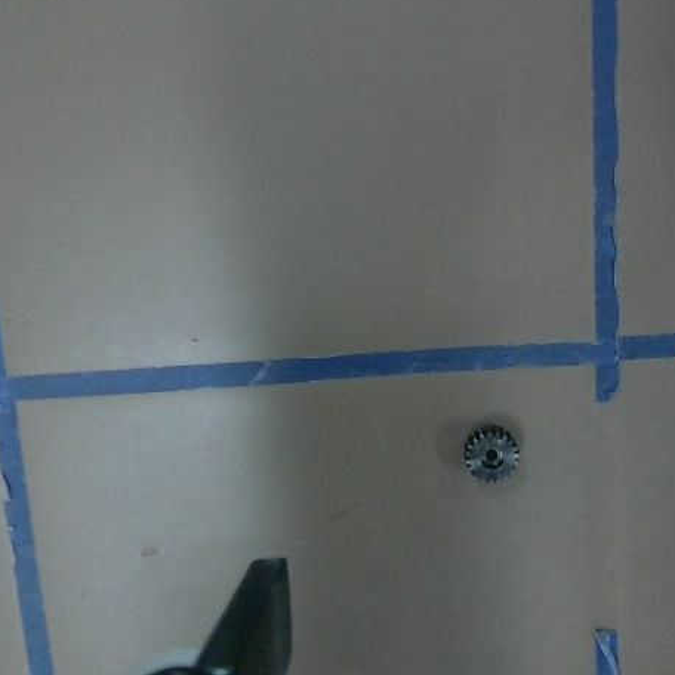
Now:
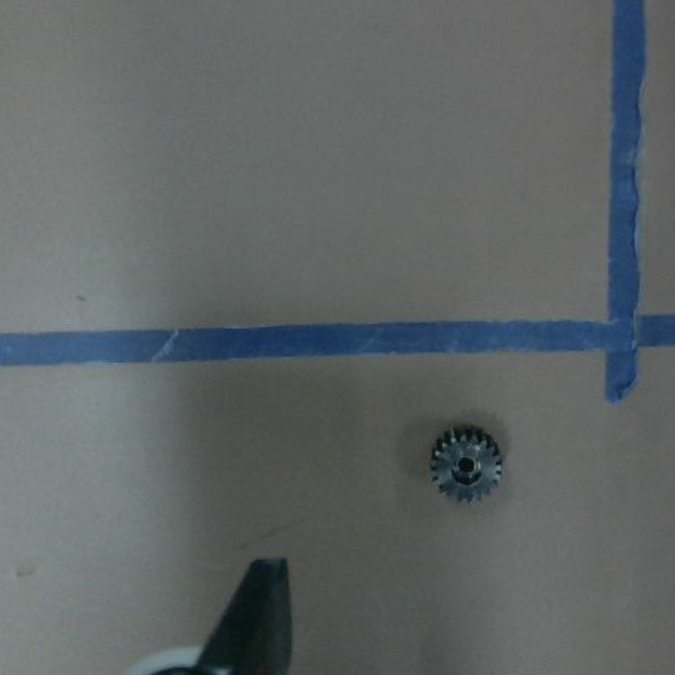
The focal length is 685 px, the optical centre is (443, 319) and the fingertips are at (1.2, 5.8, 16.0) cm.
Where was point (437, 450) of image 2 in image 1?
[470, 444]
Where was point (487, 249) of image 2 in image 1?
[502, 290]
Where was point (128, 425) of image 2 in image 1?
[230, 435]
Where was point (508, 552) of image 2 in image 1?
[526, 522]
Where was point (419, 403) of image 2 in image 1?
[454, 409]
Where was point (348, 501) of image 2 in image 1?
[400, 486]
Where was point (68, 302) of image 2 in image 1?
[185, 343]
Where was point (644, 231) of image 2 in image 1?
[621, 274]
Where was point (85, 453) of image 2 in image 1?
[197, 458]
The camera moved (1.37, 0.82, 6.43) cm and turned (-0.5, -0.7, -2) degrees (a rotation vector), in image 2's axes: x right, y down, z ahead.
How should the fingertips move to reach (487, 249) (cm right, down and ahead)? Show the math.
In image 1: (502, 290)
Lens distortion: small
With the camera's turn undone = (502, 290) rotated by (0.5, 0.7, 2) degrees = (512, 286)
Disparity in y = 286 - 249 = 37 px
Pixels from centre = 286 - 319 = -33 px
Depth = (focal length · move down - pixels from centre · move ahead) / disparity = (685 · 0.82 - (-33) · 6.43) / 37 = (561.7 - (-212.19)) / 37 = 773.89 / 37 = 20.9 cm
Right of the camera = (x - centre x) · depth / focal length = (487 - 443) · 20.9 / 685 = 1.3 cm
Down from the camera = (y - centre y) · depth / focal length = (249 - 319) · 20.9 / 685 = -2.1 cm
Offset = (right, down, depth) - fingertips = (1.3, -2.1, 20.9) - (1.2, 5.8, 16.0) = (0.1, -7.9, 4.9) cm
If I closed now, would that point be between the fingertips? no
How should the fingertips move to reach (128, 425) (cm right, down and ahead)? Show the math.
In image 1: (230, 435)
Lens distortion: small
With the camera's turn undone = (230, 435) rotated by (0.5, 0.7, 2) degrees = (236, 421)
Disparity in x = 236 - 128 = 108 px
Pixels from centre = 236 - 443 = -207 px
Depth = (focal length · move right - pixels from centre · move ahead) / disparity = (685 · 1.37 - (-207) · 6.43) / 108 = (938.45 - (-1331.01)) / 108 = 2269.46 / 108 = 21.0 cm
Right of the camera = (x - centre x) · depth / focal length = (128 - 443) · 21.0 / 685 = -9.7 cm
Down from the camera = (y - centre y) · depth / focal length = (425 - 319) · 21.0 / 685 = 3.2 cm
Offset = (right, down, depth) - fingertips = (-9.7, 3.2, 21.0) - (1.2, 5.8, 16.0) = (-10.9, -2.6, 5.0) cm
If I closed now, would that point be between the fingertips? no
